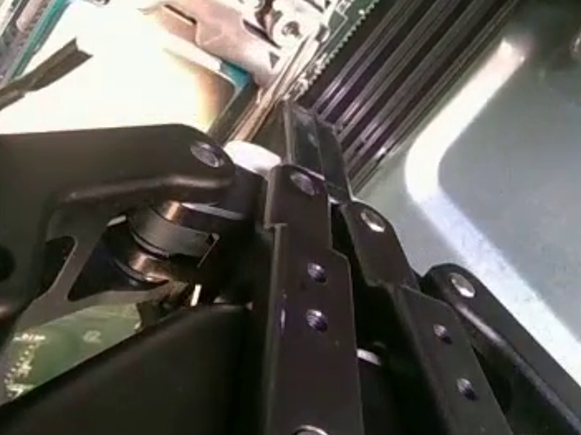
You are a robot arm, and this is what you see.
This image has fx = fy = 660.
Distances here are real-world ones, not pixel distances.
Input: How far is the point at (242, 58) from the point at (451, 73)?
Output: 2.6 in
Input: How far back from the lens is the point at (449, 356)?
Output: 3.5 in
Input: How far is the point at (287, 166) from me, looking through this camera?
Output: 4.7 in
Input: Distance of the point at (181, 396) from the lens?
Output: 2.8 in
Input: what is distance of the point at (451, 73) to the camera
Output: 6.9 in
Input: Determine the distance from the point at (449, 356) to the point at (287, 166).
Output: 1.9 in
